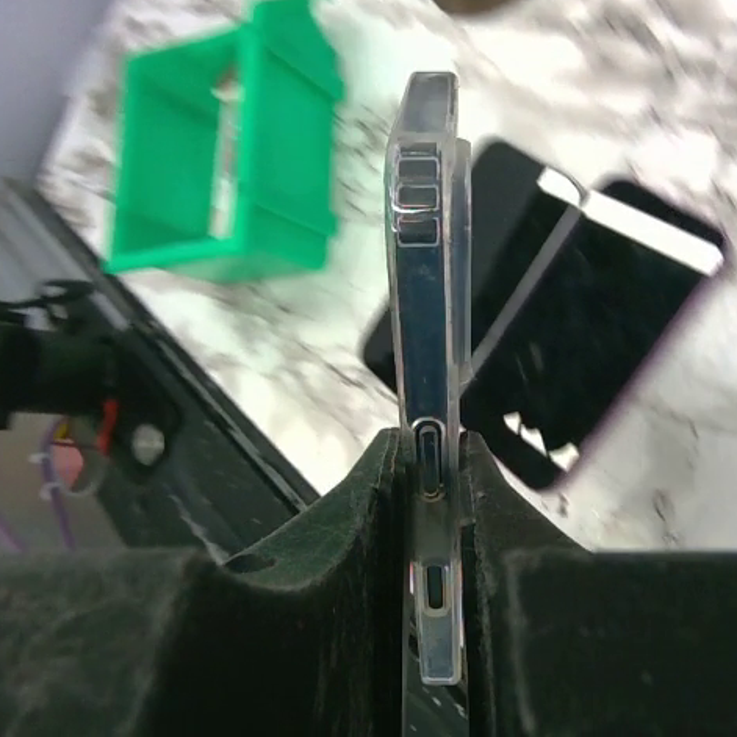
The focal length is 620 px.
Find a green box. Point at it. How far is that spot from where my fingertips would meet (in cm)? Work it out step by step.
Where the fingertips would meet: pixel (434, 446), depth ~ 14.9 cm
Green box: pixel (282, 64), depth ~ 34.4 cm
Forward = object depth - fingertip depth = 34.4 - 14.9 = 19.5 cm
Right of the fingertips ~ -9.4 cm
Down from the fingertips ~ -19.0 cm
Straight-line distance = sqrt(forward**2 + right**2 + down**2) = sqrt(19.5**2 + (-9.4)**2 + (-19.0)**2) = 28.8 cm
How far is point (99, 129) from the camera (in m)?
0.535
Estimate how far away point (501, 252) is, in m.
0.315
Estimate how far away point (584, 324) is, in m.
0.289
